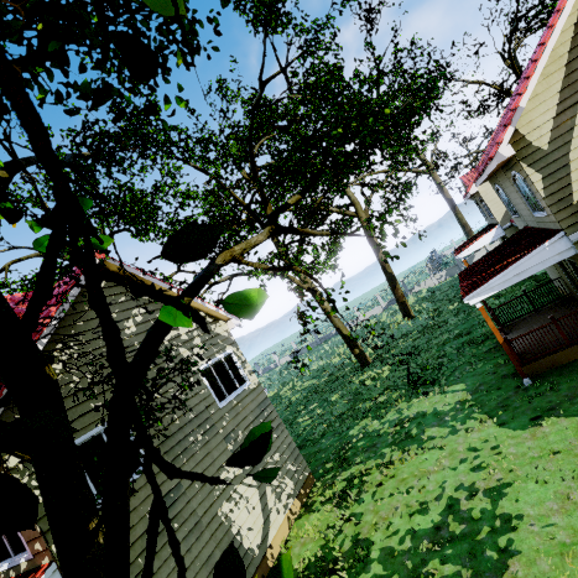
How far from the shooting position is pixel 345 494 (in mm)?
11762

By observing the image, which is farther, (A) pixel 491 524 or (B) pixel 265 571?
(B) pixel 265 571

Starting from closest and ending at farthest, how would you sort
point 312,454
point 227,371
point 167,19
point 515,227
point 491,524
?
point 167,19 → point 491,524 → point 227,371 → point 312,454 → point 515,227

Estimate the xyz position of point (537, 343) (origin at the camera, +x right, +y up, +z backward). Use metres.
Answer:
(7.61, -1.66, -12.05)

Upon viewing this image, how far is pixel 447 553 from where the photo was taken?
301 inches

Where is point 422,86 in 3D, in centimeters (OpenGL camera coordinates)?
(216, 327, -630)

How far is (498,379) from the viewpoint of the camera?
1334 cm

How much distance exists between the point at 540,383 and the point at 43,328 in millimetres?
13073

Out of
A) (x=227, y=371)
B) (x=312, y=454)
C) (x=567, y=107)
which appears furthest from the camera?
(x=312, y=454)

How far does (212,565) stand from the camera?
9237 millimetres

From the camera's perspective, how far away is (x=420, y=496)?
9.77 metres

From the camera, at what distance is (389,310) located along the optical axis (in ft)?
142

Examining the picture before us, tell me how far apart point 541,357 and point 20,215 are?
13.8m

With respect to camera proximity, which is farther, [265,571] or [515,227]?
[515,227]

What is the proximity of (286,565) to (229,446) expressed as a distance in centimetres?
1110

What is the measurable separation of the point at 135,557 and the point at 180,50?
9023 millimetres

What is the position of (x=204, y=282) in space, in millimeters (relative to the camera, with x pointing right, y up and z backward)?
(-1025, 79, -4851)

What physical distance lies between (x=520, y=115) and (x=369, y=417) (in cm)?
1225

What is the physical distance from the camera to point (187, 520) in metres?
9.30

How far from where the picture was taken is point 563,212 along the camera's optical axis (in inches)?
422

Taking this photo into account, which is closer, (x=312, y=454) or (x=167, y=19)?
(x=167, y=19)

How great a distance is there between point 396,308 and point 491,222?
1601cm

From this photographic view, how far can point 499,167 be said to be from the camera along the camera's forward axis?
519 inches
